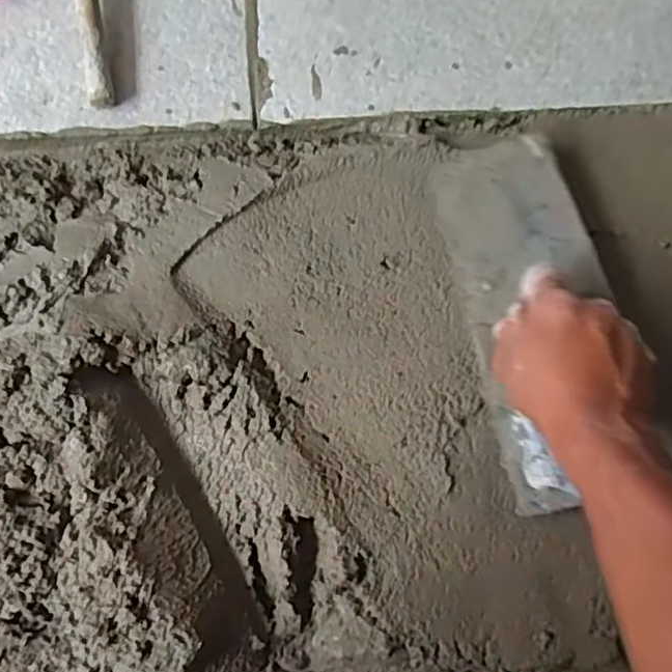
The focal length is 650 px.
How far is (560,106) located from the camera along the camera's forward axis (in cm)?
60.8

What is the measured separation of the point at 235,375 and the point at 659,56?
0.467 meters

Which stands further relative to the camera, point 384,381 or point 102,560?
point 384,381

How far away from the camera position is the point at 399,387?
0.540 m

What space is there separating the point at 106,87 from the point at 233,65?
0.114 metres

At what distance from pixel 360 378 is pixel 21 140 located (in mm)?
363

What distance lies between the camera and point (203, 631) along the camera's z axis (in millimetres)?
468

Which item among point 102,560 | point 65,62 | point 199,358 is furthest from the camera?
point 65,62

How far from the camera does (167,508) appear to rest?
488mm

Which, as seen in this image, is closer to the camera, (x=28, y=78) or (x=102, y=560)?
(x=102, y=560)

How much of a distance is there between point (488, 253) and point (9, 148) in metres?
0.426

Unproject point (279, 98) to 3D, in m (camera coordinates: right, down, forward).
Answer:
(-0.053, -0.209, 0.581)

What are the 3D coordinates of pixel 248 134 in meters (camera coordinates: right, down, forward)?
(-0.080, -0.178, 0.578)

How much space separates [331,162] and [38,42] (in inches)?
11.27

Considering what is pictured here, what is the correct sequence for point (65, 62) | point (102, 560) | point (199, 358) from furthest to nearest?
point (65, 62) > point (199, 358) > point (102, 560)

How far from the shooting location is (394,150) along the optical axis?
57.8cm

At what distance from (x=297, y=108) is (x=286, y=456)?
0.992ft

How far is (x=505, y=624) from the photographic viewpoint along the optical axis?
51.1 cm

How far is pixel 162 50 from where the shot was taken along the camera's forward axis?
1.885ft

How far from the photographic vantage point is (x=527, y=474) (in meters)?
0.520

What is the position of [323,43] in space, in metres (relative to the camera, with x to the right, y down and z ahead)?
(-0.015, -0.261, 0.596)

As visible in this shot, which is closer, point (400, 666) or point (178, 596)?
point (178, 596)

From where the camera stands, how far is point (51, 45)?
0.567 meters
